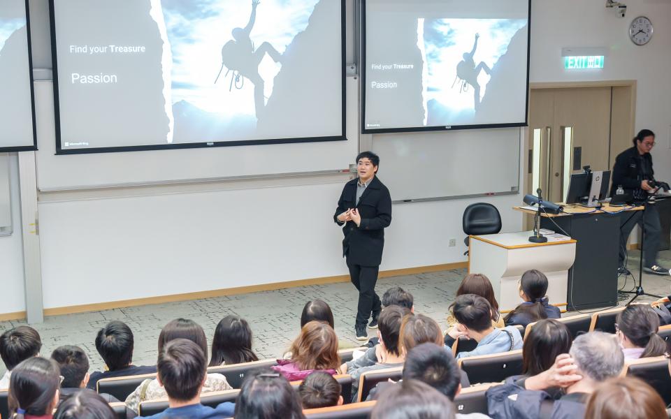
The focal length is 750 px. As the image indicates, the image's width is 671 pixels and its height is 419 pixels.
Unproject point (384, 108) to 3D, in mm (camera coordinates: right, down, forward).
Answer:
(528, -1083, 7996)

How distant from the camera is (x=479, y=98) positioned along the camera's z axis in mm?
8453

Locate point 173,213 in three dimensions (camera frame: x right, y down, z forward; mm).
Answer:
(-1595, 38, 7348)

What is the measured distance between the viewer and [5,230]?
6723mm

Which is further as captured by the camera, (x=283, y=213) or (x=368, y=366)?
(x=283, y=213)

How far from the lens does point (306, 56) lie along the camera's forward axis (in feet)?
25.1

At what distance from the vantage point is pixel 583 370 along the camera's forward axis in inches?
111

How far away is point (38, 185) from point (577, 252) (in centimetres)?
497

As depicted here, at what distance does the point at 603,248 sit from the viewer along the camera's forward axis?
705 centimetres

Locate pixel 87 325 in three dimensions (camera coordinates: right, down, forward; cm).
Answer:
(-222, 103, 667)

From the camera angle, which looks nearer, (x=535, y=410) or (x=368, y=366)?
(x=535, y=410)

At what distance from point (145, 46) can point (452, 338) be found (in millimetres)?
4270

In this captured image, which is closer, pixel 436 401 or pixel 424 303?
pixel 436 401

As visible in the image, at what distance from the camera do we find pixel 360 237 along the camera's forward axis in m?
6.23

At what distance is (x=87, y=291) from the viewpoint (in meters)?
7.05

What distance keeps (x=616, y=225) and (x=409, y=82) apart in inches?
103

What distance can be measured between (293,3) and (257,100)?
3.42 ft

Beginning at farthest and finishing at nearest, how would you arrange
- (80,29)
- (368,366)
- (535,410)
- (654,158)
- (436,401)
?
(654,158) > (80,29) > (368,366) > (535,410) > (436,401)

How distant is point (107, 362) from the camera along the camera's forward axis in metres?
3.85

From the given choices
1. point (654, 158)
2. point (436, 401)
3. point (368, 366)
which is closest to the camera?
point (436, 401)

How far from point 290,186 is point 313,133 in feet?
1.99

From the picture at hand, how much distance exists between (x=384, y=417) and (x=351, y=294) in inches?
234

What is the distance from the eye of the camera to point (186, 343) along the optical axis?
2.94 m
